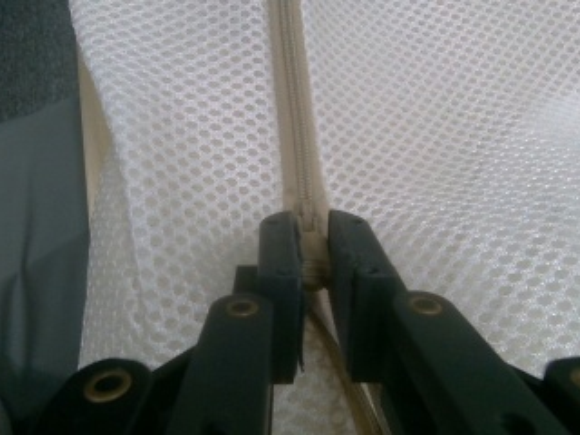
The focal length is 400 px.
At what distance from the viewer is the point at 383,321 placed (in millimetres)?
73

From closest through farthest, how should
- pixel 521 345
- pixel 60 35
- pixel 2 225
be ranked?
pixel 521 345
pixel 2 225
pixel 60 35

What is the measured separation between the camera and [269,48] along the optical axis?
13.7cm

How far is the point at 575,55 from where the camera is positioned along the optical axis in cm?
16.6

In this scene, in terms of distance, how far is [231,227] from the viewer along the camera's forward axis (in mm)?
106

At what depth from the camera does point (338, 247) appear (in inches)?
3.40

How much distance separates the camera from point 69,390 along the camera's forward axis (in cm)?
5.4

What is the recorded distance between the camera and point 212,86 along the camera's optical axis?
12.4 cm

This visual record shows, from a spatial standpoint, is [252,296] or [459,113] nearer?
[252,296]

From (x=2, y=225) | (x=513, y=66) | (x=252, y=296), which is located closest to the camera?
(x=252, y=296)

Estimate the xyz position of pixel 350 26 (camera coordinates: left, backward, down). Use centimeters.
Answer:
(-2.6, -16.8, -8.1)

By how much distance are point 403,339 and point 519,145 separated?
0.11 m

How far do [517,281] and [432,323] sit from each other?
0.174ft

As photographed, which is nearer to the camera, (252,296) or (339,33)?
(252,296)

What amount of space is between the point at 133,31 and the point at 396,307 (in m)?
0.12

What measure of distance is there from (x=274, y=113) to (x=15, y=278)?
0.16m

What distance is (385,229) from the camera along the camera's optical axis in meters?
0.12

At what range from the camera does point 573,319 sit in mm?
97

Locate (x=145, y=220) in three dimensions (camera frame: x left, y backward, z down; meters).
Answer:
(0.037, -0.099, 0.001)

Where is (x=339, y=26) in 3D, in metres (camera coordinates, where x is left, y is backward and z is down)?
(-0.021, -0.167, -0.081)

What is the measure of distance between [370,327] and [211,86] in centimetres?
8.9

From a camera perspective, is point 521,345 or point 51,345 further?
point 51,345

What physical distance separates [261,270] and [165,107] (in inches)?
2.55
